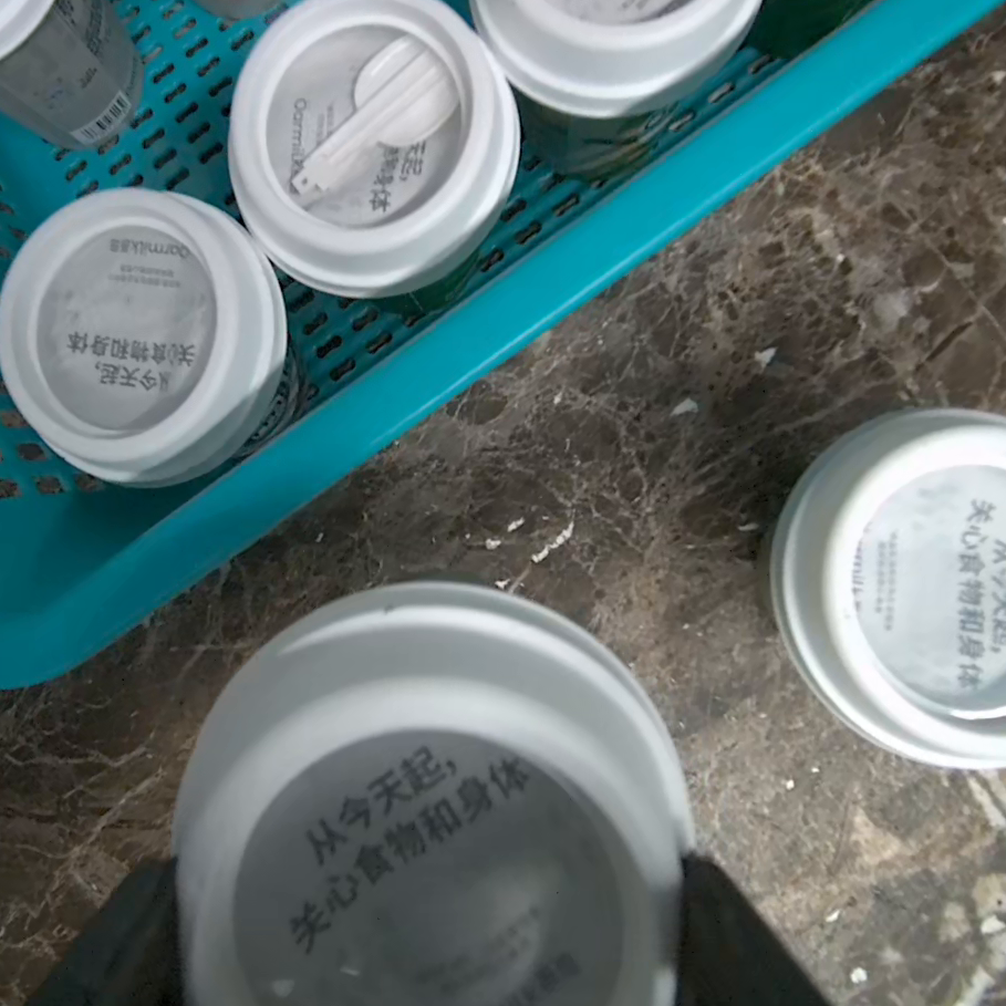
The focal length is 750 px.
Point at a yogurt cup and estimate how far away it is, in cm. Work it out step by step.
Position in the image: (147, 361)
Edges: (5, 382), (278, 291)
Size in the image = √((278 − 5)² + (382 − 291)²) = 288 px
Actual size ≈ 6.9 cm
Distance from the camera = focal length × actual size / size in the image = 750 × 6.9 / 288 = 18.0 cm
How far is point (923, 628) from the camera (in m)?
0.157
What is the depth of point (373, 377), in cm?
14.7
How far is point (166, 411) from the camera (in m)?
0.181
